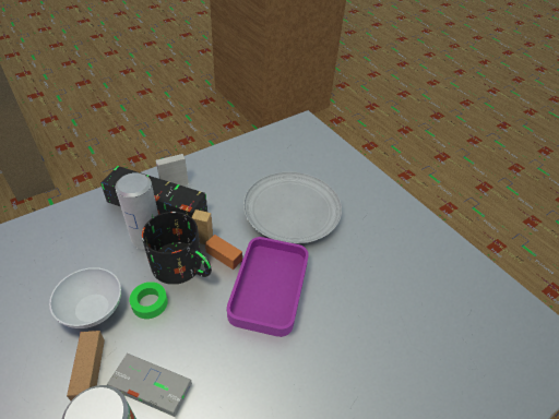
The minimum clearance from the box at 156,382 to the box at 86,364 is 0.017 m.
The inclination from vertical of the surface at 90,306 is 90 degrees.
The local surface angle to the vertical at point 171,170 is 0 degrees.
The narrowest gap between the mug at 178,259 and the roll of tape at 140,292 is 0.013 m.
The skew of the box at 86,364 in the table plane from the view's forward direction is 10 degrees.
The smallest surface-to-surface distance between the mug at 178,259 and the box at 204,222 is 0.010 m.
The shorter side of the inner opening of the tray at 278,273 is 0.093 m.
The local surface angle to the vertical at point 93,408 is 90 degrees.
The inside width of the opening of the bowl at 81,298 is 0.094 m.
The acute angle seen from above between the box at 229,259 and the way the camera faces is 58 degrees.
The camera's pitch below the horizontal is 47 degrees.
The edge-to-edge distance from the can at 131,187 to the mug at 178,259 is 0.008 m.
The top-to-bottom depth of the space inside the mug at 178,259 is 0.074 m.
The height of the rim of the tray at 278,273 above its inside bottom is 0.019 m.
